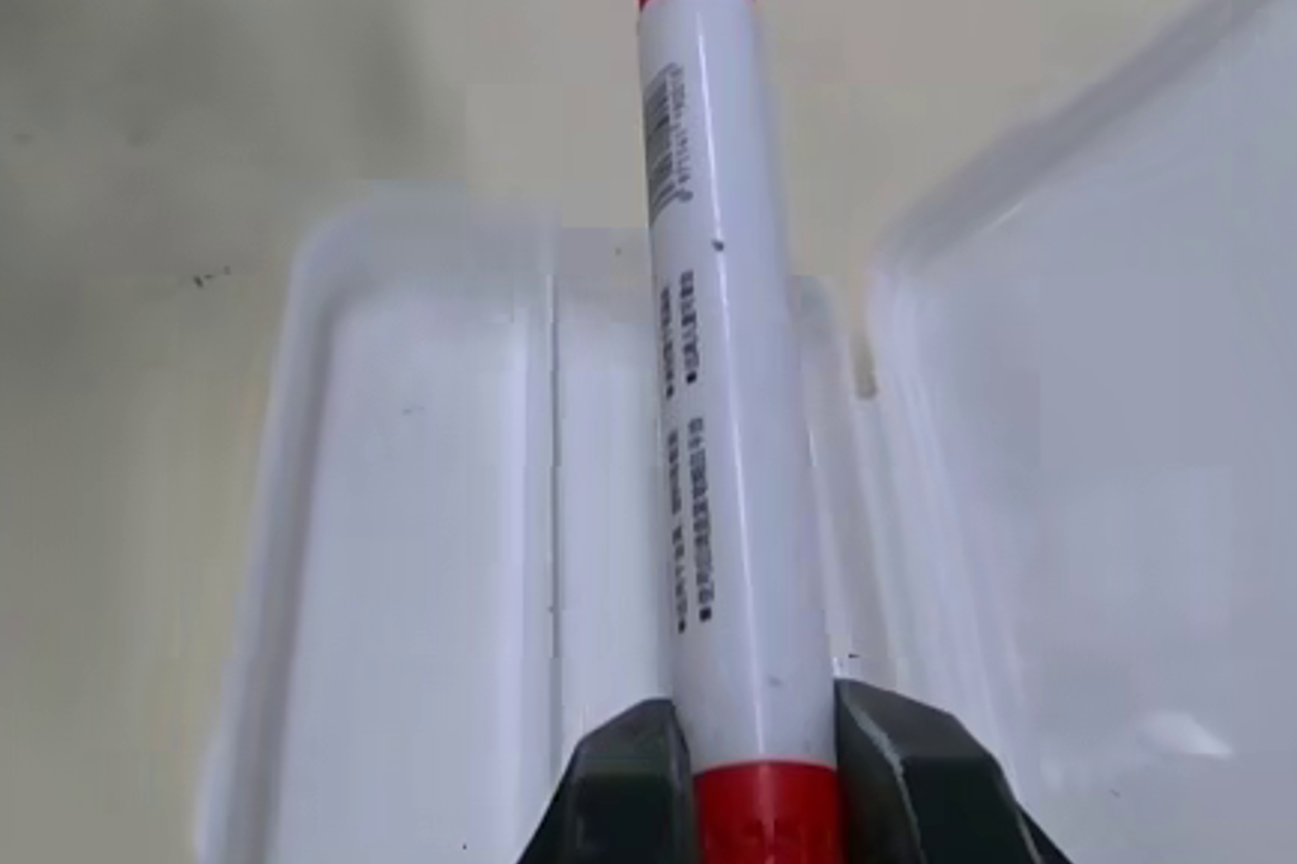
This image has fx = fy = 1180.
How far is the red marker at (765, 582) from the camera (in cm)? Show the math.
True span ≈ 1.2 cm
Edges: (673, 590), (819, 578)
Span in the image = √((819 - 673)² + (590 - 578)²) = 146 px
Depth = focal length × true span / span in the image = 1180 × 1.2 / 146 = 9.7 cm
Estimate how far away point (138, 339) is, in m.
0.179
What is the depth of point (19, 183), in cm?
18.7
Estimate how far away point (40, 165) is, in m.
0.190
